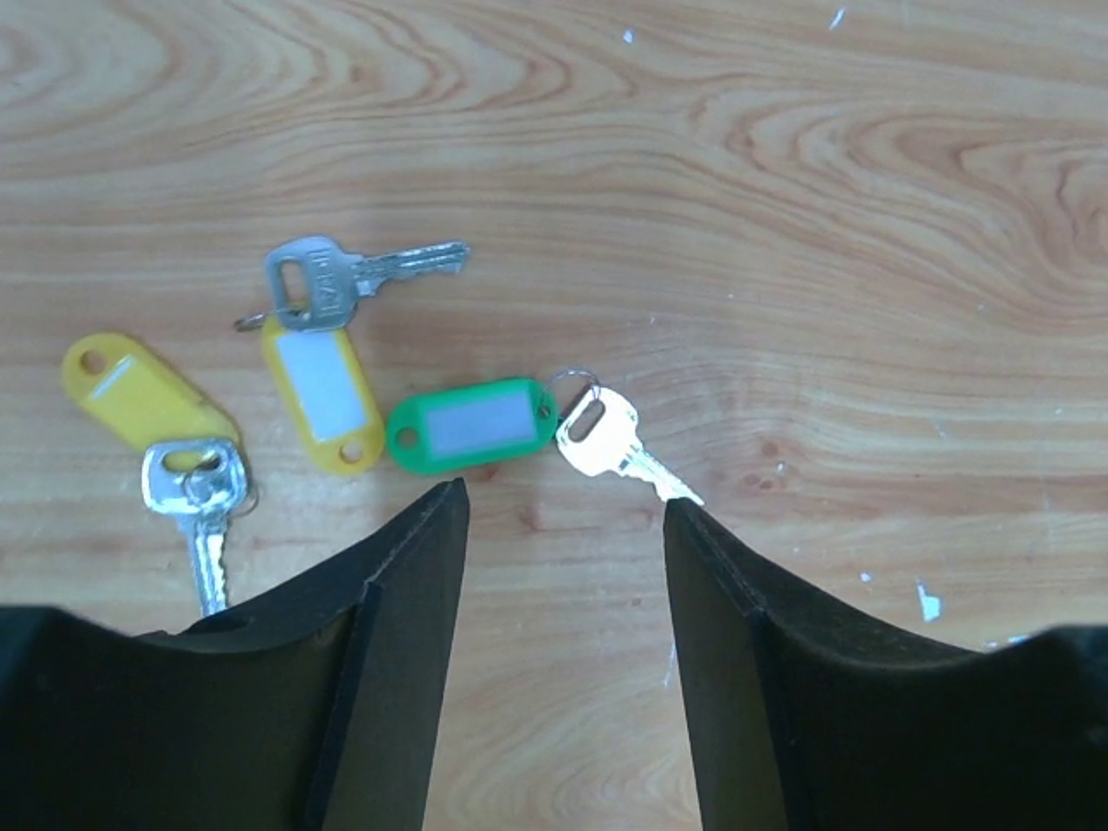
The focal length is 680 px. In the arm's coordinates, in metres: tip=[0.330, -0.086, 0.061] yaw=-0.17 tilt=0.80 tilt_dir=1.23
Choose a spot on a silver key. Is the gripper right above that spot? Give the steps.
Silver key: at (610, 449)
Where the gripper would land: (532, 468)
Error right in the picture ≈ 0.023 m
Error up in the picture ≈ 0.006 m
Picture right, in the arm's axes = (cos(yaw), sin(yaw)) = (cos(-0.17), sin(-0.17)) = (0.986, -0.169)
Picture up, in the arm's axes = (-sin(yaw), cos(yaw)) = (0.169, 0.986)
Move = error right · picture right + error up · picture up = 0.023 · (0.986, -0.169) + 0.006 · (0.169, 0.986) = (0.024, 0.002) m
Target = tip + move = (0.330, -0.086) + (0.024, 0.002) = (0.354, -0.084) m
Distance to move = √(0.024² + 0.002²) = 0.024 m
Lined up (within 0.02 m)? 0.024 ≥ 0.02, so no
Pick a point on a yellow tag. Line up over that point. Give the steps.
Yellow tag: at (314, 364)
Where the gripper would land: (532, 468)
Error right in the picture ≈ -0.061 m
Error up in the picture ≈ 0.029 m
Picture right, in the arm's axes = (cos(yaw), sin(yaw)) = (cos(-0.17), sin(-0.17)) = (0.986, -0.169)
Picture up, in the arm's axes = (-sin(yaw), cos(yaw)) = (0.169, 0.986)
Move = error right · picture right + error up · picture up = -0.061 · (0.986, -0.169) + 0.029 · (0.169, 0.986) = (-0.055, 0.039) m
Target = tip + move = (0.330, -0.086) + (-0.055, 0.039) = (0.275, -0.047) m
Distance to move = √((-0.055)² + 0.039²) = 0.067 m
Lined up before moving (within 0.02 m)? 0.067 ≥ 0.02, so no
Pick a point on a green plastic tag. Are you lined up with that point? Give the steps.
Green plastic tag: at (444, 431)
Where the gripper would land: (532, 468)
Error right in the picture ≈ -0.025 m
Error up in the picture ≈ 0.012 m
Picture right, in the arm's axes = (cos(yaw), sin(yaw)) = (cos(-0.17), sin(-0.17)) = (0.986, -0.169)
Picture up, in the arm's axes = (-sin(yaw), cos(yaw)) = (0.169, 0.986)
Move = error right · picture right + error up · picture up = -0.025 · (0.986, -0.169) + 0.012 · (0.169, 0.986) = (-0.023, 0.016) m
Target = tip + move = (0.330, -0.086) + (-0.023, 0.016) = (0.307, -0.070) m
Distance to move = √((-0.023)² + 0.016²) = 0.028 m
Lined up (within 0.02 m)? 0.028 ≥ 0.02, so no
